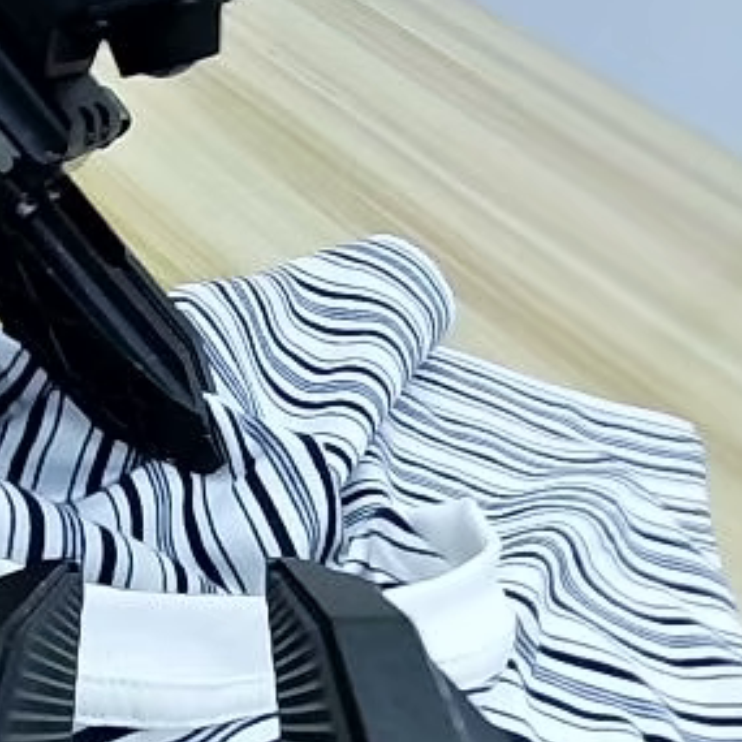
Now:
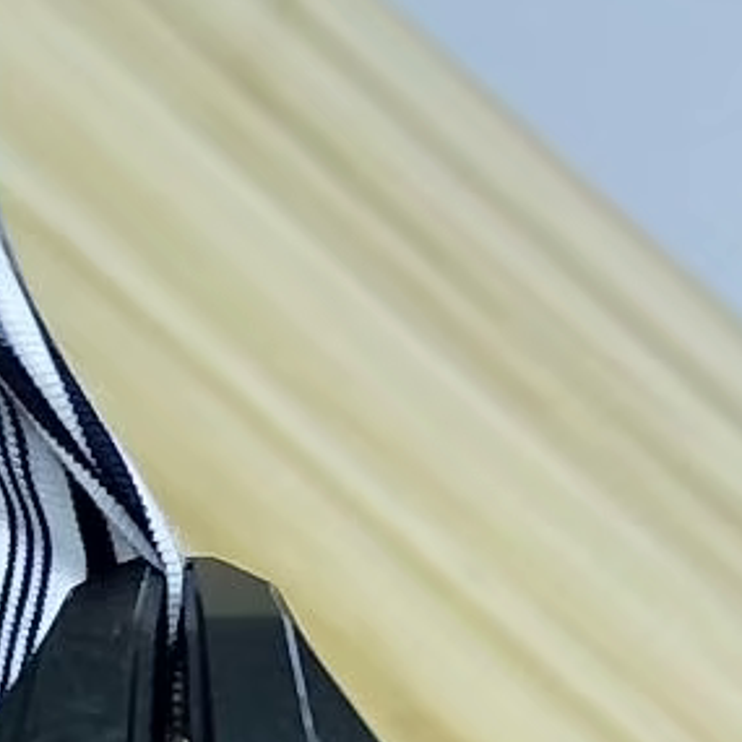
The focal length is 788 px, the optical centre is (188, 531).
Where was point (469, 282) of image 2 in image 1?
out of view
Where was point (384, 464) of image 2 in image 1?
out of view
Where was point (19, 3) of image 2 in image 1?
[707, 262]
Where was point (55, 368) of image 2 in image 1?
moved
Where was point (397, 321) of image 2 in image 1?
out of view
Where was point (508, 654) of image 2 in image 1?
out of view
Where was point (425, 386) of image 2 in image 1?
out of view
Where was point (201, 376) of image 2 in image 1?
out of view
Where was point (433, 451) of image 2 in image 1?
out of view
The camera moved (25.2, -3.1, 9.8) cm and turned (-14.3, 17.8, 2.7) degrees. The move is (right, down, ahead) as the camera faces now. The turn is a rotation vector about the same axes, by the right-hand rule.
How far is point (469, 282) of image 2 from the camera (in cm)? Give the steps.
In image 1: out of view, so can't triangulate
Depth: about 53.3 cm
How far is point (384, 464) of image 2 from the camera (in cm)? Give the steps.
In image 1: out of view, so can't triangulate
Depth: about 38.0 cm
